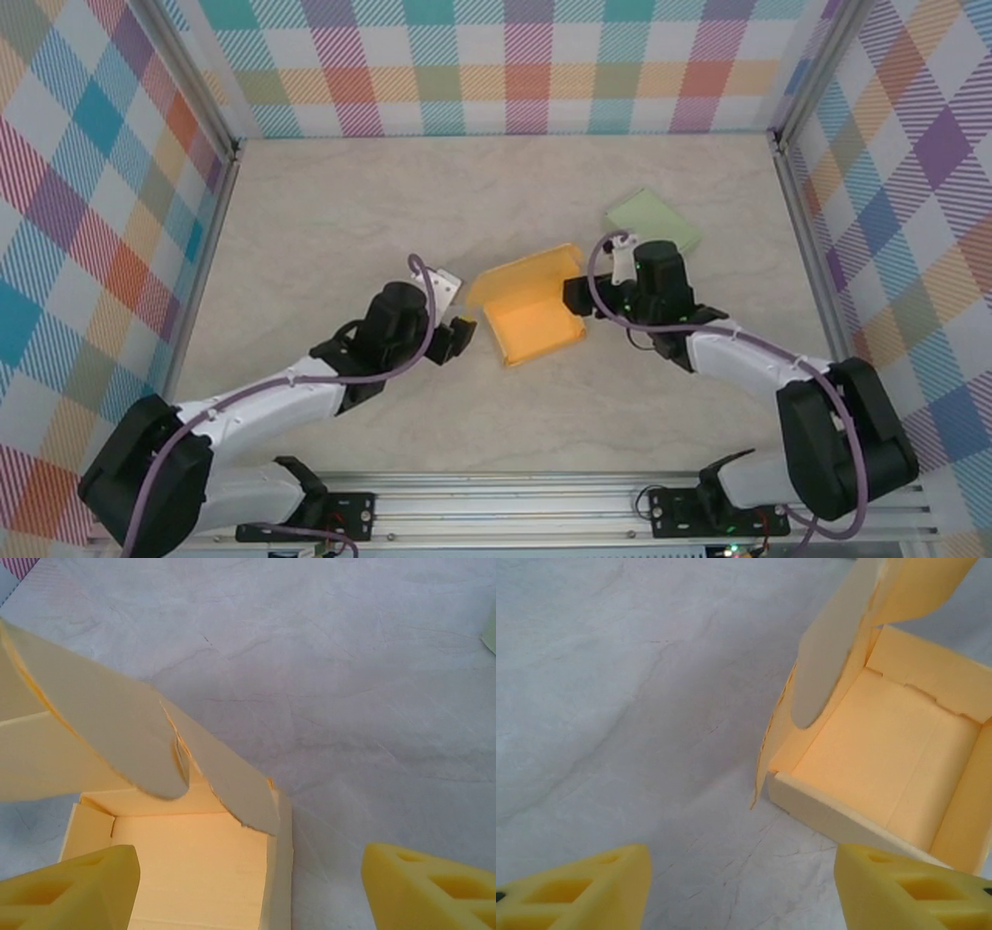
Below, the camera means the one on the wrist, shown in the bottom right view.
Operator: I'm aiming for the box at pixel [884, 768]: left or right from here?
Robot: Right
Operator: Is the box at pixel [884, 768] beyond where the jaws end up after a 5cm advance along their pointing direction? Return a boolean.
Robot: True
